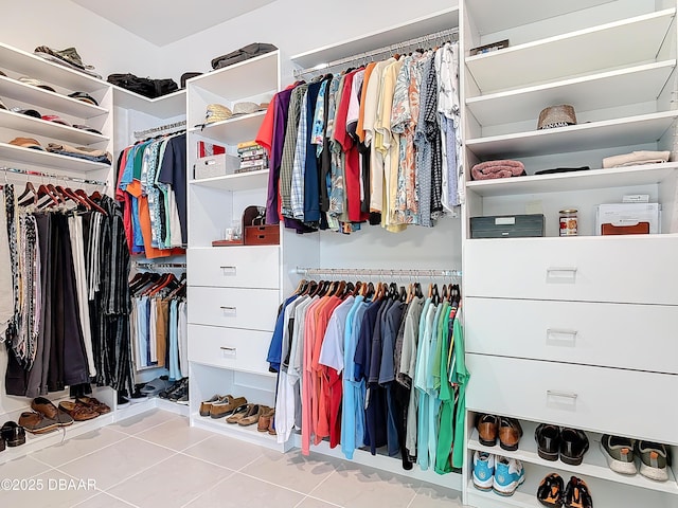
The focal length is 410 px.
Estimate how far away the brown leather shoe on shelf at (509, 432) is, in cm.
174.9
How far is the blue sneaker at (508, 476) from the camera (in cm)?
177.1
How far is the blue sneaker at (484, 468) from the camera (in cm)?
180.0
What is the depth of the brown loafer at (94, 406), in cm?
272.9
